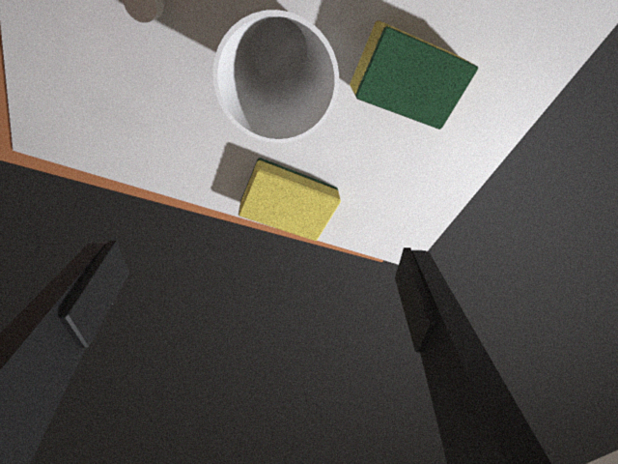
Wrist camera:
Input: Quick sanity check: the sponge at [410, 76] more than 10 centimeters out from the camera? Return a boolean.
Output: true
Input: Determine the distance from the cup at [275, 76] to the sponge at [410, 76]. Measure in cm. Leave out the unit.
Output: 12.4
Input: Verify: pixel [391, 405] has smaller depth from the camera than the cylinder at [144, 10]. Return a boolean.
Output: false
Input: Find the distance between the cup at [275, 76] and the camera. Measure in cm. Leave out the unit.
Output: 32.5
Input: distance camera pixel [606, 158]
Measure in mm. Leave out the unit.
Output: 1353
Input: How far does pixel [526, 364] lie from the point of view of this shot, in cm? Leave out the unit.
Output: 233.3
